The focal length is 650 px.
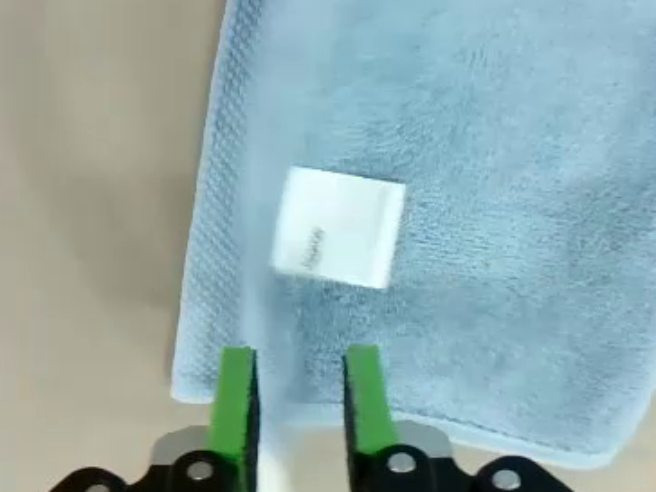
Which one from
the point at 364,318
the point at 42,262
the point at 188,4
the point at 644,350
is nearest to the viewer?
the point at 188,4

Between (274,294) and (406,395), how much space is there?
61 mm

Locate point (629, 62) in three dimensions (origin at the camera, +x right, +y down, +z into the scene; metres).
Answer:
(0.097, -0.058, 0.189)

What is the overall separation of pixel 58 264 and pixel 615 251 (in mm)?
183

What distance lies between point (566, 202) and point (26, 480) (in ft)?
0.702

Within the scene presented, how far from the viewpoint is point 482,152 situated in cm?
19.3

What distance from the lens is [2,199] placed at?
0.177 meters

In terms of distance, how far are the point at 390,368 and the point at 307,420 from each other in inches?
1.33

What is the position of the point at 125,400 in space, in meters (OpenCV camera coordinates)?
(-0.067, 0.052, 0.207)

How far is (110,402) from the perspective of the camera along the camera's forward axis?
8.15 inches

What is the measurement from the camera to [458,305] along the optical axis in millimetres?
211

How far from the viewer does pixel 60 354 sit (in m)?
0.198

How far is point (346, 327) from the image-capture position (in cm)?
20.8

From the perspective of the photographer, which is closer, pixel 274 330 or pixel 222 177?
pixel 222 177

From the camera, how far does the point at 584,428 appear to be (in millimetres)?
242

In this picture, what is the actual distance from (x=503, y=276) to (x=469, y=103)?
0.059 metres

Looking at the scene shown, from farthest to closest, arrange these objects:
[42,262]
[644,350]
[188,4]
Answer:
1. [644,350]
2. [42,262]
3. [188,4]

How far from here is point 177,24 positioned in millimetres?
167

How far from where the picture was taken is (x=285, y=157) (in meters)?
0.185

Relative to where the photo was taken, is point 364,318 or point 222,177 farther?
point 364,318

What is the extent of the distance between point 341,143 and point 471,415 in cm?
11.2

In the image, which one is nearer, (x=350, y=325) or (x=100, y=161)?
(x=100, y=161)

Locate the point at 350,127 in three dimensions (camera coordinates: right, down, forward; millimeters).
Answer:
(7, -34, 184)
